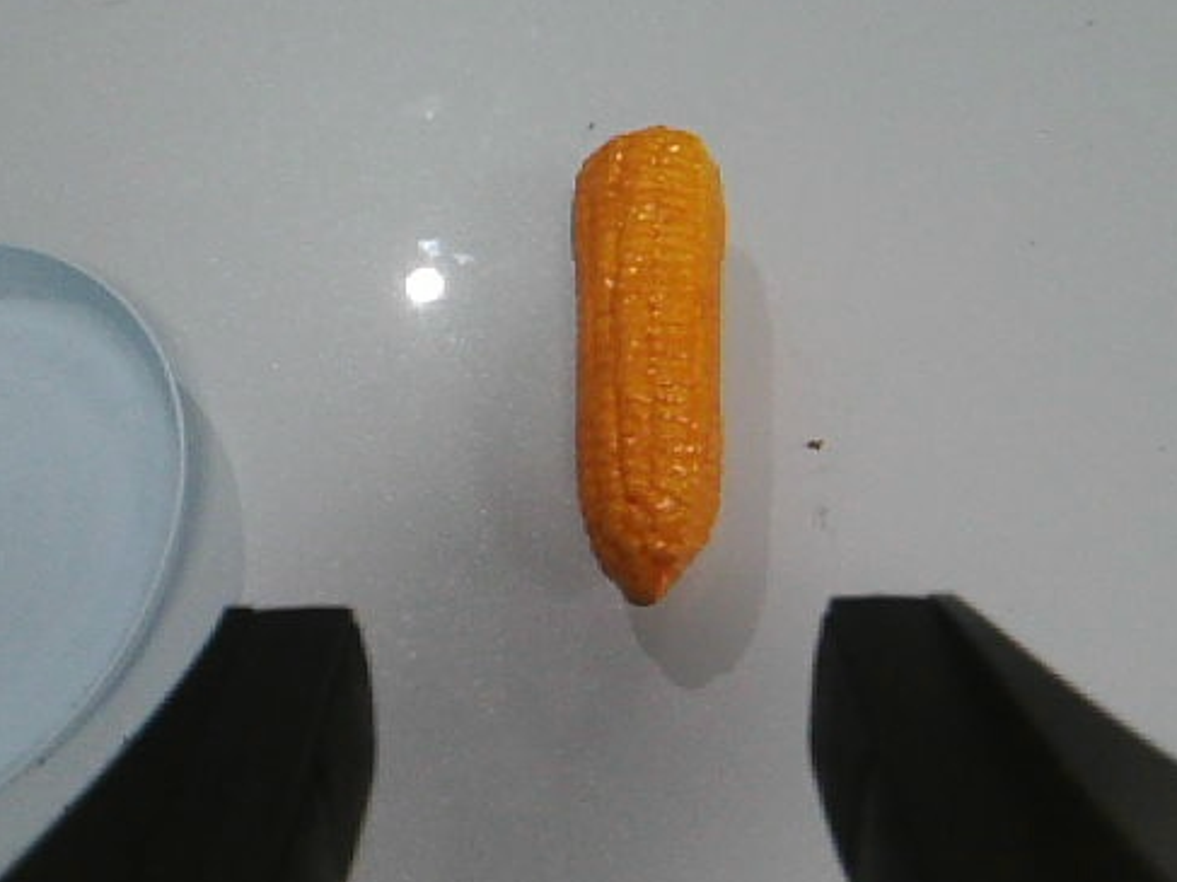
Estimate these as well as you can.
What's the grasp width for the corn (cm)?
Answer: 3.7
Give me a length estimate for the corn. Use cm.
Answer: 13.3
